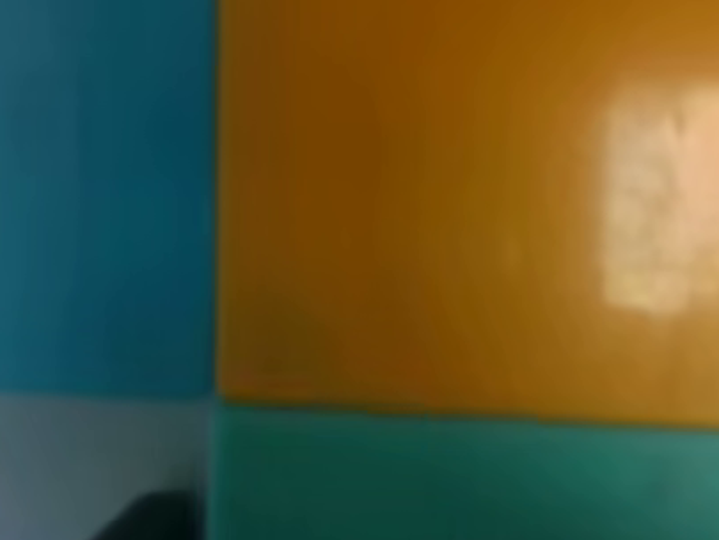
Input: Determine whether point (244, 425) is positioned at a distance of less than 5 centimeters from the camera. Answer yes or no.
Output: no
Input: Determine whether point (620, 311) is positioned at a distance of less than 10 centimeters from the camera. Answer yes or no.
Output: yes
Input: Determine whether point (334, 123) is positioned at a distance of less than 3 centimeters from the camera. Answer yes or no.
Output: no
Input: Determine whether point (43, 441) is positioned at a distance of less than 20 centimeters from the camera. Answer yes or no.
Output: yes
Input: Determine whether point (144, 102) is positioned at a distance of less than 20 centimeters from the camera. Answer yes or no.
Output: yes
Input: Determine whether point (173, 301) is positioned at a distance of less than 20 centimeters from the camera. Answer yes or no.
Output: yes
